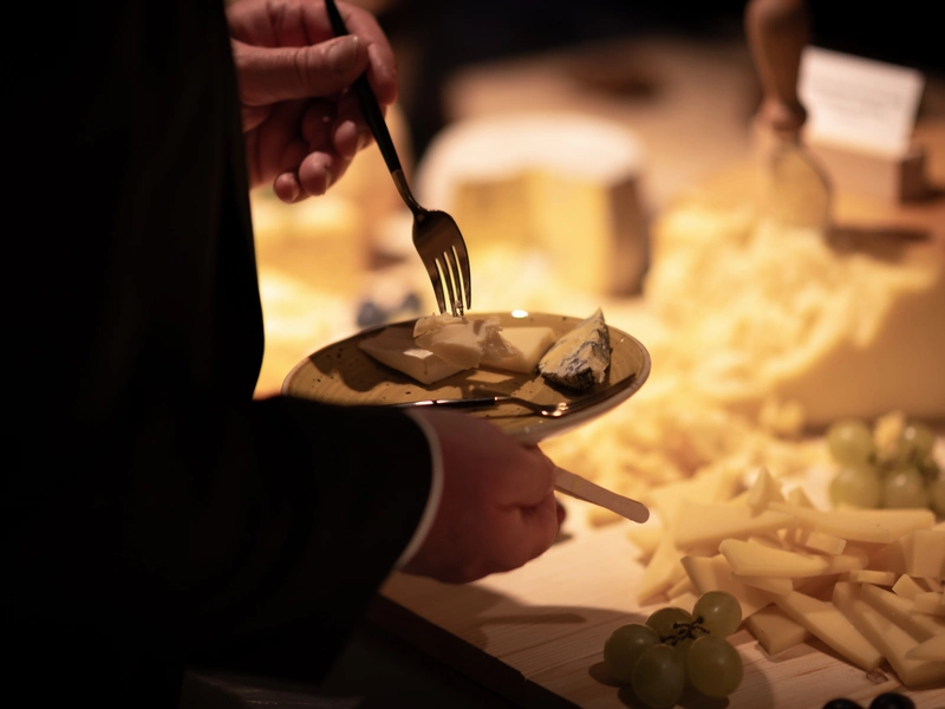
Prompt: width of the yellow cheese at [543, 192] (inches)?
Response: 8.7 inches

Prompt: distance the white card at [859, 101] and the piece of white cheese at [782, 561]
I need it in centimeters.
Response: 48.3 centimeters

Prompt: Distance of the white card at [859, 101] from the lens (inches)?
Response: 45.4 inches

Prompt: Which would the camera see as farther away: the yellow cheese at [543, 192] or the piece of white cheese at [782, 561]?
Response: The yellow cheese

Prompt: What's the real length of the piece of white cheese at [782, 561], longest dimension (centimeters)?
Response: 7.5 centimeters

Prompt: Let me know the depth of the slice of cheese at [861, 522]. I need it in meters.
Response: 0.823 meters

